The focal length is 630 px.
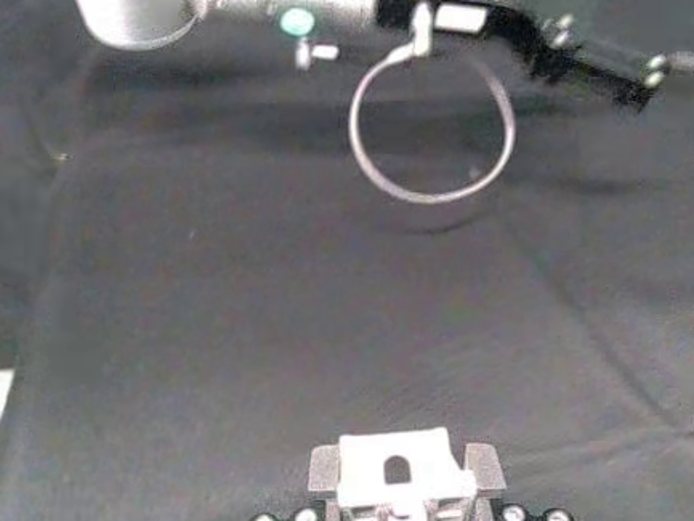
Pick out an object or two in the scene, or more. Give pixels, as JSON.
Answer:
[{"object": "bracket", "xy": [398, 489]}]

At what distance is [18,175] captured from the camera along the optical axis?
877 mm

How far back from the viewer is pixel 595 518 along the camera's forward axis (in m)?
0.216

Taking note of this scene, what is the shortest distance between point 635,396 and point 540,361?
39mm

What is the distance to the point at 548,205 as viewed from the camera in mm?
347

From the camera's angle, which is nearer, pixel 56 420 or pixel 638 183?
pixel 56 420

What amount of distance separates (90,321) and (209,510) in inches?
4.40

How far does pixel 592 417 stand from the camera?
246mm

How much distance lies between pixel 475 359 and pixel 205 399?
0.113m

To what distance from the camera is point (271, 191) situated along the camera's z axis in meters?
0.357

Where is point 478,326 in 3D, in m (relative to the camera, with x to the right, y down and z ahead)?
(0.059, 0.029, 0.282)

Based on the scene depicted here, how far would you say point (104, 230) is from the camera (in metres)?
0.334

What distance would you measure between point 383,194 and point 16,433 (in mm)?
212

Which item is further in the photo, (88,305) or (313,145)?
(313,145)

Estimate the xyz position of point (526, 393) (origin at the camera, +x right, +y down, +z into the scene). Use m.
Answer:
(0.073, 0.054, 0.255)

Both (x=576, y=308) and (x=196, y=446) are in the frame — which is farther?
(x=576, y=308)

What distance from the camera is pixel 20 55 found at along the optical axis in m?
0.766

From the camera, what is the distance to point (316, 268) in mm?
311
